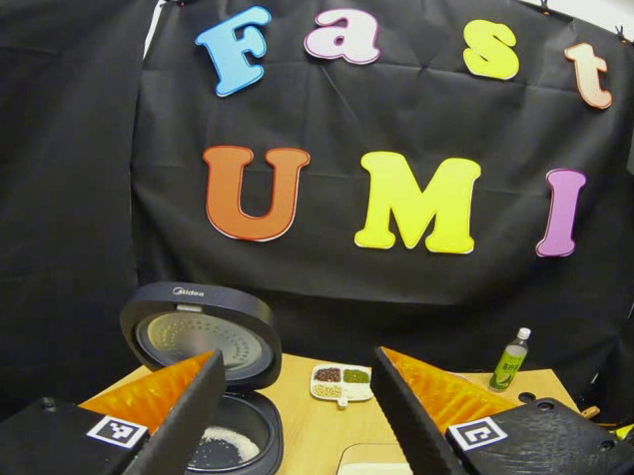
Q1. Does the spot at pixel 323,313 appear deeper in the image than the spot at pixel 421,444? Write 1 for yes and 0 for no.
A1. 1

Q2. So how far is the rice cooker at 228,439 from the spot at pixel 195,25?
A2. ~51.8 inches

Q3. Let me check the distance from the spot at pixel 155,78 to the spot at pixel 421,444.
A3. ~46.1 inches

Q4. How far off is the spot at pixel 182,228 from whoever took this picture?
A4. ~36.3 inches

Q5. What is the depth value of the rice cooker at 228,439?
A5. ~16.4 inches

Q6. Tell me the distance from the camera to the spot at pixel 98,332.
A6. ~31.5 inches

Q7. Quick one: depth of the spot at pixel 195,25?
A7. ~32.0 inches

